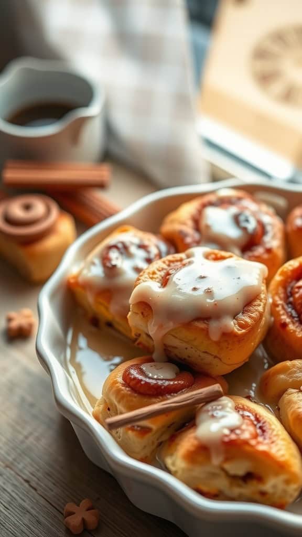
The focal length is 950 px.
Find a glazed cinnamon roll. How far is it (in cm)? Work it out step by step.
Location: (201, 309)
Edge pixels: (130, 310), (268, 308)
Size in pixels = sqrt((268 - 130)^2 + (310 - 308)^2) = 138 px
True size ≈ 7.7 cm
Depth = focal length * true size / size in pixels = 950 * 7.7 / 138 = 53.0 cm
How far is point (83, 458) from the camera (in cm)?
56.5
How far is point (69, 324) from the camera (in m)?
0.599
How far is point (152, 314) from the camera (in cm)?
52.7
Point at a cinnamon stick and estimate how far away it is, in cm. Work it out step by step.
Location: (166, 406)
Edge pixels: (106, 425), (222, 389)
Size in pixels = sqrt((222 - 106)^2 + (425 - 389)^2) = 121 px
True size ≈ 6.3 cm
Depth = focal length * true size / size in pixels = 950 * 6.3 / 121 = 49.5 cm
